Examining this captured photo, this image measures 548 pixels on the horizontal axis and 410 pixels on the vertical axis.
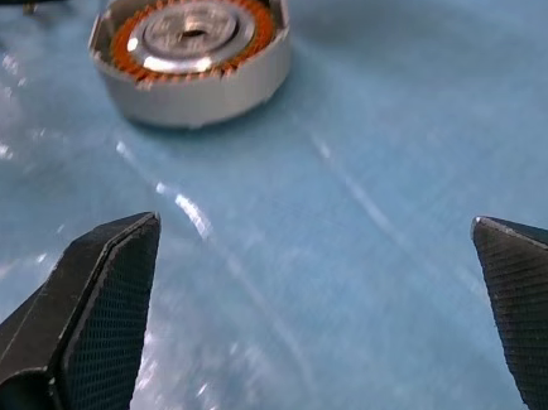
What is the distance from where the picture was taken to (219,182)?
20.5 cm

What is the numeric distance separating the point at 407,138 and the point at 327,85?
4.9 cm

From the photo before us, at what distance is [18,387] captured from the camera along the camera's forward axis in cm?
5.8

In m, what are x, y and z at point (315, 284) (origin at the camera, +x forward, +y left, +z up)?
(0.175, -0.014, -0.027)

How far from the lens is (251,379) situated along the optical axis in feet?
0.515

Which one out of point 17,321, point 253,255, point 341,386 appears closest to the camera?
point 17,321

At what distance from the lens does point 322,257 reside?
0.181 meters

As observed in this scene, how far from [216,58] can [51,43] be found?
0.405 ft

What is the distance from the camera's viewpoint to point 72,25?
28.2 cm

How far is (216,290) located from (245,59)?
98mm

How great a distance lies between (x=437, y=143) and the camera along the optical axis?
0.212 m

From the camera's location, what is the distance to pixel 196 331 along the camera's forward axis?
16.6 centimetres

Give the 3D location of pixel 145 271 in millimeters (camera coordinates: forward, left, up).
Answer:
(94, 24, -13)

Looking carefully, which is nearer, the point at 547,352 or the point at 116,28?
the point at 547,352

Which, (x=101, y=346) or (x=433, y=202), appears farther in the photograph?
(x=433, y=202)

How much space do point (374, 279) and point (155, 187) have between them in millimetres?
95

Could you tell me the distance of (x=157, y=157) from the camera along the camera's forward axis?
0.216 meters

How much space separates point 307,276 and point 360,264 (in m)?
0.020

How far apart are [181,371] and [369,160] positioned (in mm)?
111

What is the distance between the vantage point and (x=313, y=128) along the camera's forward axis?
8.71 inches

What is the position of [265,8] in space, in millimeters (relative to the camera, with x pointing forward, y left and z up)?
(238, 4, 96)

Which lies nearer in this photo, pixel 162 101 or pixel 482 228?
pixel 482 228

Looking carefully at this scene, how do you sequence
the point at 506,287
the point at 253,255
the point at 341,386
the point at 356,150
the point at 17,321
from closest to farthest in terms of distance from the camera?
the point at 17,321 < the point at 506,287 < the point at 341,386 < the point at 253,255 < the point at 356,150
